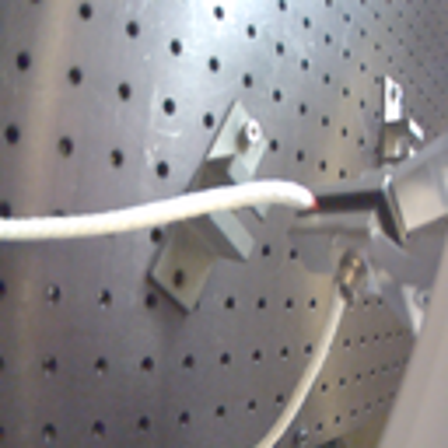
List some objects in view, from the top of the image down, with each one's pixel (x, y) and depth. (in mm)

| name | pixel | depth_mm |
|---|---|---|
| gray metal bracket | [400, 134] | 302 |
| gray metal bracket | [183, 264] | 183 |

